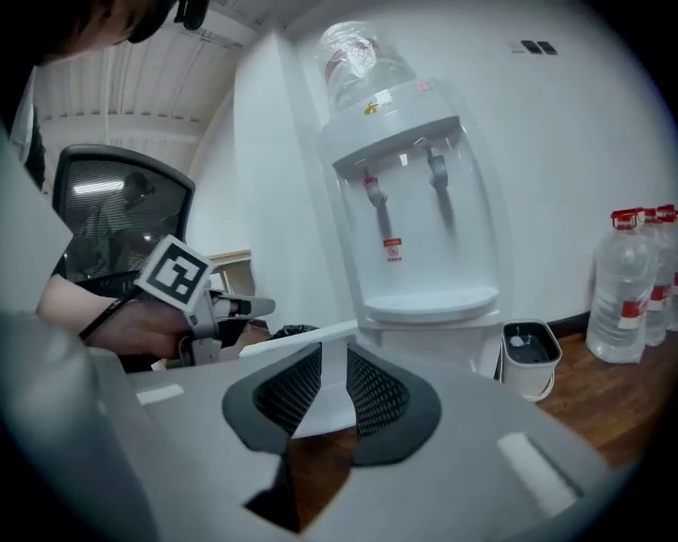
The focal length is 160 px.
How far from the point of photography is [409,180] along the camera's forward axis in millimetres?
248

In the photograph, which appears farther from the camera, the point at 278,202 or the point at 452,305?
the point at 278,202

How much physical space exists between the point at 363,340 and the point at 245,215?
2.904ft

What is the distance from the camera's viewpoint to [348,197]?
295mm

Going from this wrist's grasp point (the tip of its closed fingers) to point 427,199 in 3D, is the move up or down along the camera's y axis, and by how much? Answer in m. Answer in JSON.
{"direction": "up", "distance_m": 0.167}

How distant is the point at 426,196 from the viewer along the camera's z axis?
0.240 metres

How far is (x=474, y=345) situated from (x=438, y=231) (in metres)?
0.238

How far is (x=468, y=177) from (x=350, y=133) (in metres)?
0.219

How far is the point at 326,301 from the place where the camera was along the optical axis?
597 millimetres

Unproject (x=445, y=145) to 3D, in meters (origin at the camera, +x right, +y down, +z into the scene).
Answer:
(0.178, -0.202, 0.199)

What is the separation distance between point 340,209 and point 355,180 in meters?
0.064

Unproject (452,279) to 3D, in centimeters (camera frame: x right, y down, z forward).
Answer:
(19.8, 2.4, 24.2)

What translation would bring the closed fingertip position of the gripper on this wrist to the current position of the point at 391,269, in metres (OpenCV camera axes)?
(0.108, -0.047, 0.190)

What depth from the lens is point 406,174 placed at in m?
0.247

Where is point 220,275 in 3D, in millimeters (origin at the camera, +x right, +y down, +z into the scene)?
(-1509, 122, 1780)

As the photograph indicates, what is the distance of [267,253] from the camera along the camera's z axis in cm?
75.2

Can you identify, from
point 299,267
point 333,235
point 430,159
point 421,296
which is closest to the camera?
point 430,159

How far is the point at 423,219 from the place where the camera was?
0.251 metres

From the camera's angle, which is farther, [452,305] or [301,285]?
[301,285]

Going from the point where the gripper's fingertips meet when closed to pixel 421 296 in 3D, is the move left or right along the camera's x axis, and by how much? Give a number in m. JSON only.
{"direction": "right", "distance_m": 0.155}

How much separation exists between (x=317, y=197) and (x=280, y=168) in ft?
0.848

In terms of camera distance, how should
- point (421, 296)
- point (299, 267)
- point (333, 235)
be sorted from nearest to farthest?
point (421, 296) → point (333, 235) → point (299, 267)

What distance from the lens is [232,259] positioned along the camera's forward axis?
105.2cm

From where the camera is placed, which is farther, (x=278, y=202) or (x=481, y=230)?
(x=278, y=202)

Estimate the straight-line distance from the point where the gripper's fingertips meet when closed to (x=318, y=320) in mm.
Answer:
568

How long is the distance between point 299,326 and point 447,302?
58.0cm

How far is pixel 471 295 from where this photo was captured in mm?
207
